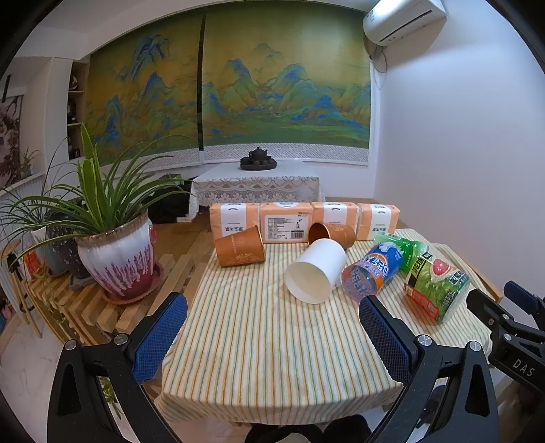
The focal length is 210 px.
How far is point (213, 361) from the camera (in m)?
0.213
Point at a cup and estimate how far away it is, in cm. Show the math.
Pixel: (239, 248)
Edge pixels: (216, 252), (262, 243)
Span in pixels = sqrt((262 - 216)^2 + (252 - 243)^2) = 47 px
True span: about 8.5 cm
Depth = focal length * true span / span in pixels = 210 * 8.5 / 47 = 38.0 cm
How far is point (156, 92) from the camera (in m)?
1.366
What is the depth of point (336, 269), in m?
0.303
